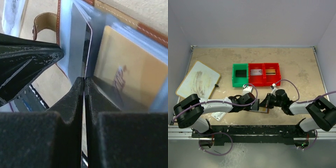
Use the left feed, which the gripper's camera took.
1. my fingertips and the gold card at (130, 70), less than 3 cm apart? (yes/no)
no
